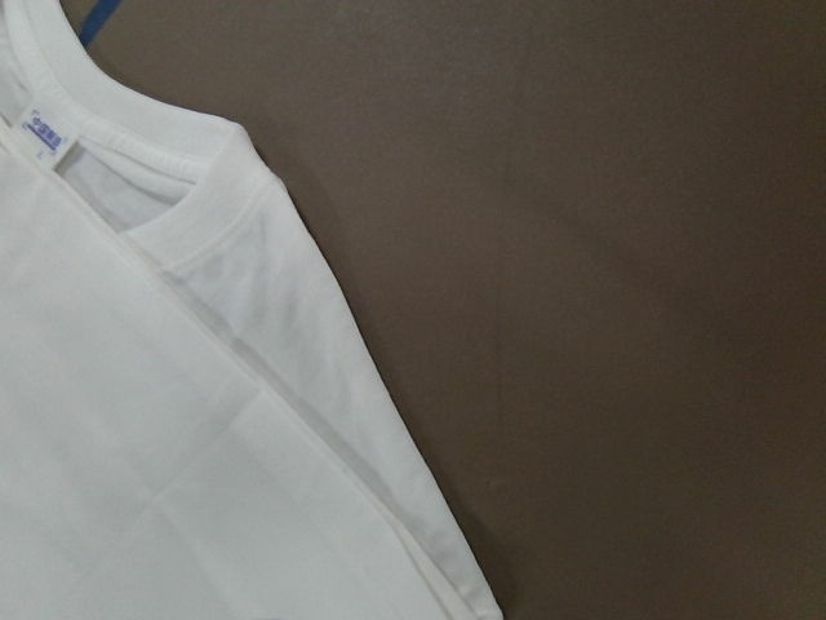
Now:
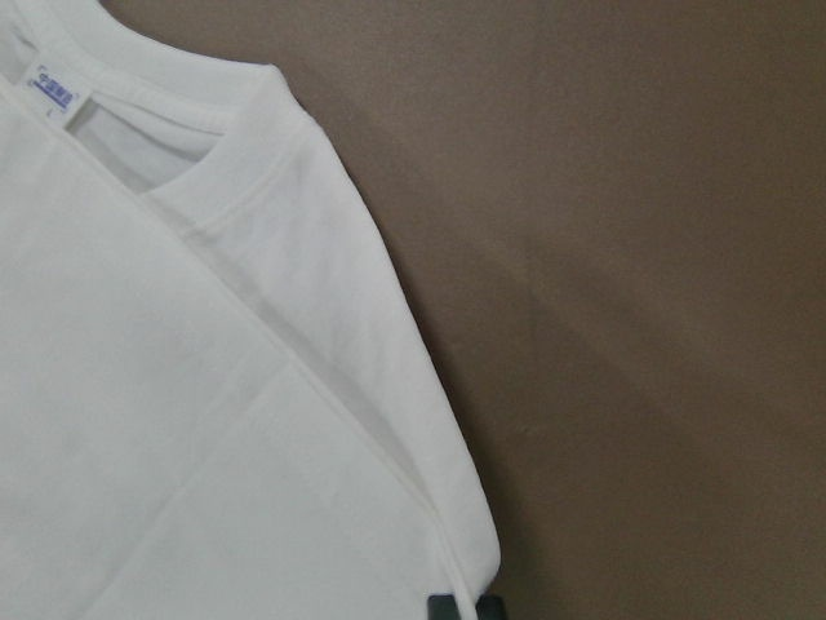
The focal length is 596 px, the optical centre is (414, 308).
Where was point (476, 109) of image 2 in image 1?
[423, 171]
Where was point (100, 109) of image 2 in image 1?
[85, 152]
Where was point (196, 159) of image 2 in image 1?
[171, 203]
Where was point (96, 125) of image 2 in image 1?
[81, 168]
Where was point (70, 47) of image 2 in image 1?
[60, 93]
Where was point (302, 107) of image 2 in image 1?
[265, 163]
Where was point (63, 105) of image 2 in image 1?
[53, 147]
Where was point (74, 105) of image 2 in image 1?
[62, 148]
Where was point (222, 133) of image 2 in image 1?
[194, 182]
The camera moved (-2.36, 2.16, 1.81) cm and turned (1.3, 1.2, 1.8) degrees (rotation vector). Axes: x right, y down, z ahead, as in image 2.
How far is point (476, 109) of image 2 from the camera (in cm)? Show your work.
Same point in image 1: (423, 171)
Lens distortion: small
Corrected for the turn = (423, 171) rotated by (-1.3, -1.2, -1.8) degrees = (406, 185)
Disparity in y = 185 − 109 = 76 px
Pixels from centre = 185 − 308 = -123 px
Depth = (focal length × move down − pixels from centre × move ahead) ÷ disparity = (596 × 2.16 − (-123) × 1.81) ÷ 76 = (1287.36 − (-222.63)) ÷ 76 = 1509.99 ÷ 76 = 19.9 cm
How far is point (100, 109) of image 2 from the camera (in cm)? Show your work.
Same point in image 1: (85, 152)
Lens distortion: small
Corrected for the turn = (85, 152) rotated by (-1.3, -1.2, -1.8) degrees = (66, 175)
Disparity in y = 175 − 109 = 66 px
Pixels from centre = 175 − 308 = -133 px
Depth = (focal length × move down − pixels from centre × move ahead) ÷ disparity = (596 × 2.16 − (-133) × 1.81) ÷ 66 = (1287.36 − (-240.73)) ÷ 66 = 1528.09 ÷ 66 = 23.2 cm
